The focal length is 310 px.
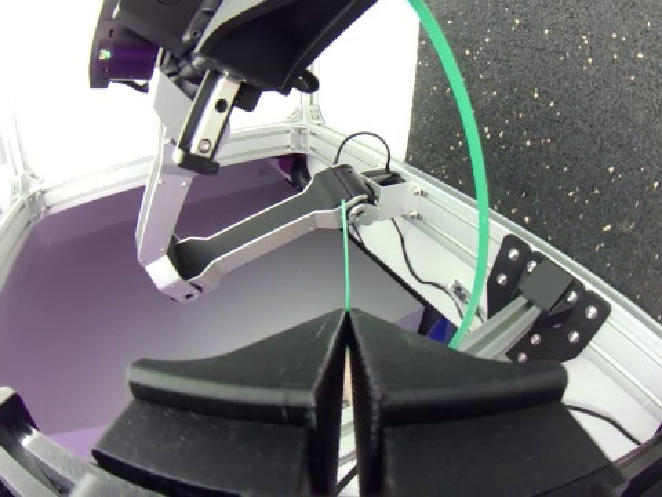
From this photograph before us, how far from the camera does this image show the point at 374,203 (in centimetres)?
41.1

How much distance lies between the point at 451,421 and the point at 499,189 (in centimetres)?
37.6

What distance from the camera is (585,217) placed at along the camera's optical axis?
0.821ft

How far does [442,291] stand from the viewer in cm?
51.3

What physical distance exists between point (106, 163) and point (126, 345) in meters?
1.18

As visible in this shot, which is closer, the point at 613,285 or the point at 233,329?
the point at 613,285

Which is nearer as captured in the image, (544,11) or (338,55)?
(544,11)

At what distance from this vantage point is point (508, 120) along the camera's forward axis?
0.30 meters

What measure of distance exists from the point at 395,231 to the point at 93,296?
6.076 ft

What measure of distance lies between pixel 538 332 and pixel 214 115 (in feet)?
1.26

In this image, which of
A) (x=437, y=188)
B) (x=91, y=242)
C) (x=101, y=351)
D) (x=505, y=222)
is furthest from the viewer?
(x=91, y=242)

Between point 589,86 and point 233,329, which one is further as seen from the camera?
point 233,329

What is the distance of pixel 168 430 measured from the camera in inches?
1.44

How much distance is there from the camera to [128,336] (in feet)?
4.47

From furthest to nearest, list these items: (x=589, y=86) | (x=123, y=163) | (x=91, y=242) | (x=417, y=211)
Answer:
(x=91, y=242) → (x=123, y=163) → (x=417, y=211) → (x=589, y=86)

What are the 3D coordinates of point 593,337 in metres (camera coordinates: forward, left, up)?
(0.246, -0.287, -0.104)

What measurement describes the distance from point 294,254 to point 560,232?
168.1cm

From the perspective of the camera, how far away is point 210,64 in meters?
0.11

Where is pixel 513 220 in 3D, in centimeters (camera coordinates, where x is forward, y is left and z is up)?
(34.0, -22.6, 3.3)

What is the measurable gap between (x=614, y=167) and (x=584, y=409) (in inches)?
12.28

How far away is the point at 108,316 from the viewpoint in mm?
1419

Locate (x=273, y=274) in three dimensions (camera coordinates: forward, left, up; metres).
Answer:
(1.769, 0.327, -0.147)

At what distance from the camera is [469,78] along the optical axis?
32.8cm
